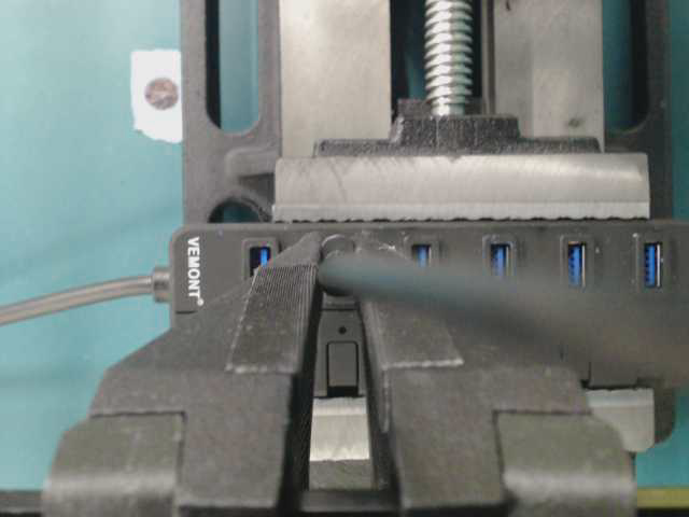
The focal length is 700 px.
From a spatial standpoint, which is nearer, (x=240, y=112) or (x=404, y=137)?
(x=404, y=137)

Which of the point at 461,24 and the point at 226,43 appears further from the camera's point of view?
the point at 226,43

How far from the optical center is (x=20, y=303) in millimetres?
192

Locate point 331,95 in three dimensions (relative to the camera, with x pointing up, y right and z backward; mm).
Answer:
(51, -3, -206)

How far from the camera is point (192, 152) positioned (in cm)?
22.4

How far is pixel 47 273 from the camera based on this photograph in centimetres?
23.1

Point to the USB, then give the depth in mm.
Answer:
[341, 362], 181 mm

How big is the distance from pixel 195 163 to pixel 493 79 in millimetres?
96

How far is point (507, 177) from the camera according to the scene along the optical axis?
0.184 meters

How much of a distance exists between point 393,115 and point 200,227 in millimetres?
81

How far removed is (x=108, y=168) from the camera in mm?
231

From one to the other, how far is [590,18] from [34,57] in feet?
0.580

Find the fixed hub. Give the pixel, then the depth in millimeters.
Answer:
[538, 241], 184 millimeters

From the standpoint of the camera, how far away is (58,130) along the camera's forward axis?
0.230m

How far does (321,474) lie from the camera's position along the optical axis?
0.191 metres

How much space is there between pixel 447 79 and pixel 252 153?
0.066 metres

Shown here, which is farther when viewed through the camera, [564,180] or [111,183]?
[111,183]

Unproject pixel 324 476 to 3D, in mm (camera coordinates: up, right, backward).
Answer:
(-57, -4, -191)

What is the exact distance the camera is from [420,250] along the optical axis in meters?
0.183
